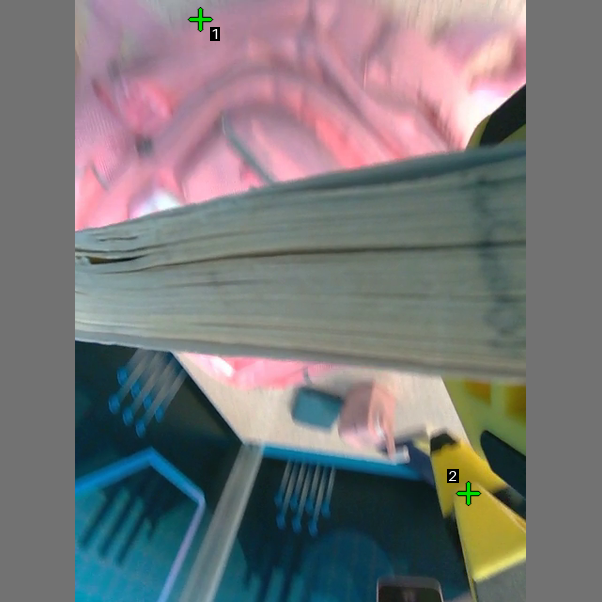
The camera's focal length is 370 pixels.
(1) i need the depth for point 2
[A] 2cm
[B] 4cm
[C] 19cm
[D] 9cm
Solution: [C]
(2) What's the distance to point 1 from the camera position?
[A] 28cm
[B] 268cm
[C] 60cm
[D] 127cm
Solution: [A]
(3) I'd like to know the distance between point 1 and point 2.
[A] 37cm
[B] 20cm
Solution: [A]
